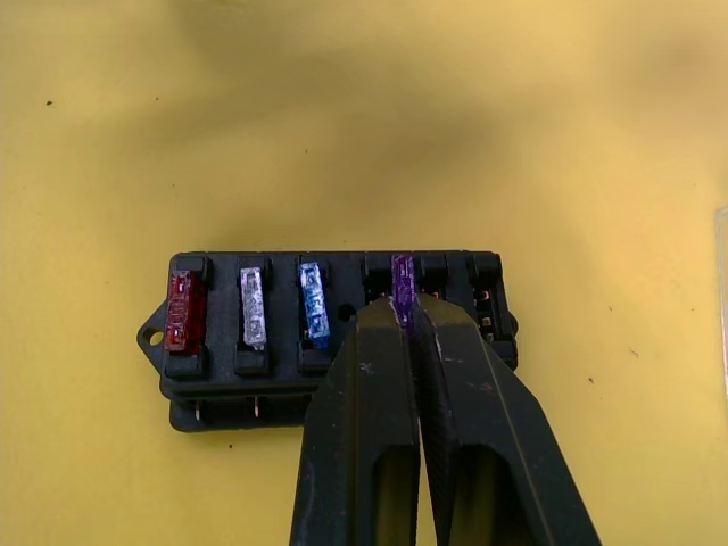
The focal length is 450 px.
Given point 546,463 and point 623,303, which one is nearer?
point 546,463

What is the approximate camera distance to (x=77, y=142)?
14.9cm

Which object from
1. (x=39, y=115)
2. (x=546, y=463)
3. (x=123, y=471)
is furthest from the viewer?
(x=39, y=115)

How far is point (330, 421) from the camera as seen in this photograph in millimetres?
64

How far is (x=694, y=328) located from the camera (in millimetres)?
161

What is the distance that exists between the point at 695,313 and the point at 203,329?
6.73 inches

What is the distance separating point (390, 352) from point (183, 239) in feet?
0.32

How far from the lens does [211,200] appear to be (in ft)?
0.49

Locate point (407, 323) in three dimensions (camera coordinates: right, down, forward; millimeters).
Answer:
(9, 11, 93)

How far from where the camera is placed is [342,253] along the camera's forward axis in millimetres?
125

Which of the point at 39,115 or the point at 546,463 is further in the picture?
the point at 39,115

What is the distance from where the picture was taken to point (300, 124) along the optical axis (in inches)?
6.52

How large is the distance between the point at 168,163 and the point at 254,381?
85 mm

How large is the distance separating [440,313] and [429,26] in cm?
16.0

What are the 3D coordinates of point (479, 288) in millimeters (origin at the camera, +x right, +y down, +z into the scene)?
(34, 6, 129)

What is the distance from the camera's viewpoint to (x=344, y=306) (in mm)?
120

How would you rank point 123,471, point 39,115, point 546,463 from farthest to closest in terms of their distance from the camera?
point 39,115 > point 123,471 > point 546,463

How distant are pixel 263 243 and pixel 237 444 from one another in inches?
2.40

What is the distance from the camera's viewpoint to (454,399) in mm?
64

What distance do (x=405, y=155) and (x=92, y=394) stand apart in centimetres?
12.8

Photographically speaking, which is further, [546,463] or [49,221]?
[49,221]

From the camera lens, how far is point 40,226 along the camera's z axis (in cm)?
13.7

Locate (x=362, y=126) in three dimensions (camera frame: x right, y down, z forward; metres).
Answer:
(0.000, -0.054, 0.170)
